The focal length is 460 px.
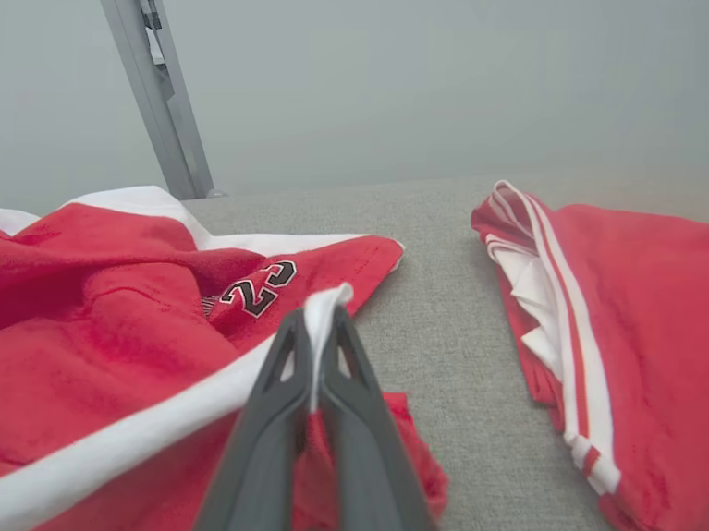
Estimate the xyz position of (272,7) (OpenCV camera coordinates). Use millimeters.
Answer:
(-95, -299, 499)

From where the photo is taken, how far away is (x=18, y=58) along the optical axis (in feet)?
1.708

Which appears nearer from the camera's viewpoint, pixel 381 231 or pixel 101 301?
pixel 101 301

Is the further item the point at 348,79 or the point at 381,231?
the point at 348,79

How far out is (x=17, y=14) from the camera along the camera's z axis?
1.607 ft

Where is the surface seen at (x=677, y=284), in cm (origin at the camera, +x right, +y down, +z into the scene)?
(13.6, 0.8, 20.4)

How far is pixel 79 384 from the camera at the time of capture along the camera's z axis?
0.150 meters

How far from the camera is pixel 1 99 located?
1.805 feet

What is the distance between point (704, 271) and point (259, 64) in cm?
49.2

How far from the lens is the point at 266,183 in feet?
2.084

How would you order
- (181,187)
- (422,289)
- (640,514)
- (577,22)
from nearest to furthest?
(640,514)
(422,289)
(577,22)
(181,187)

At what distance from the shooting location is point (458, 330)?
0.217 metres

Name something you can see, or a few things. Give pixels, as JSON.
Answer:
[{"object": "white-striped leg hem", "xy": [327, 303]}]

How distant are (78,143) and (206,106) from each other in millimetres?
201

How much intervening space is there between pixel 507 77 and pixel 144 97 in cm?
45.8

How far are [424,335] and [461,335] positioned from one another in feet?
0.054

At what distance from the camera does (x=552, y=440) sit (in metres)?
0.172

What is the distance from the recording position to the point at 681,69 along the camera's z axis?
1.753 feet
